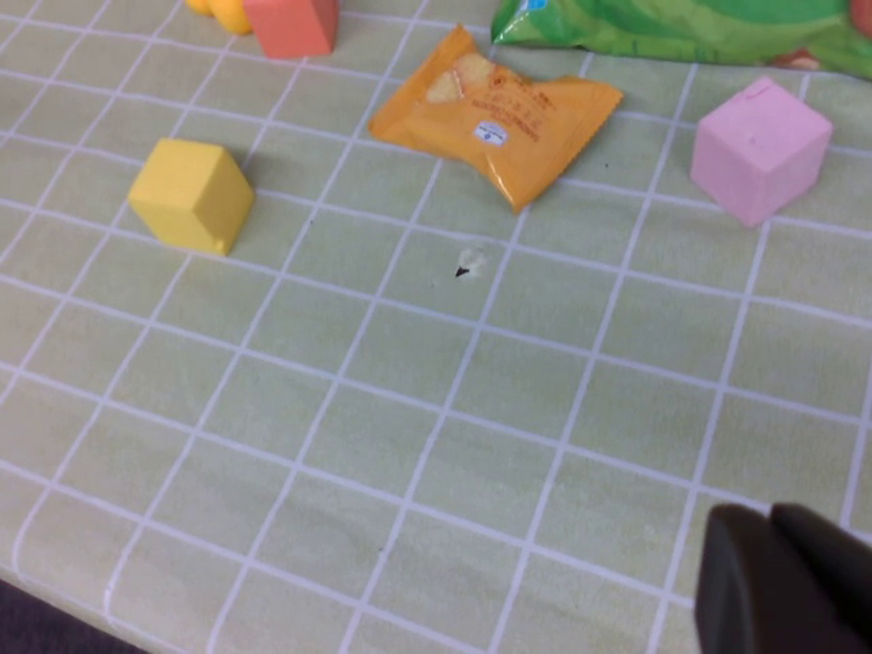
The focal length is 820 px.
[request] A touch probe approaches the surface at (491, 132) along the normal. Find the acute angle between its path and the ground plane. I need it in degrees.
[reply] 83
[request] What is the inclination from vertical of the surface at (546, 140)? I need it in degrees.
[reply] 61
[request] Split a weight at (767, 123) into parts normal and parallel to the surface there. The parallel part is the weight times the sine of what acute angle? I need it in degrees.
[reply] 0
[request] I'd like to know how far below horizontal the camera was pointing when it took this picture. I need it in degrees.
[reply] 59
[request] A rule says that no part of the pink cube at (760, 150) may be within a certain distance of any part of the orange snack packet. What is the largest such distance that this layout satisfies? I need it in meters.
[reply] 0.044
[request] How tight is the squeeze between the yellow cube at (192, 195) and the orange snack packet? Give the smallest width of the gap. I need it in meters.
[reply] 0.063
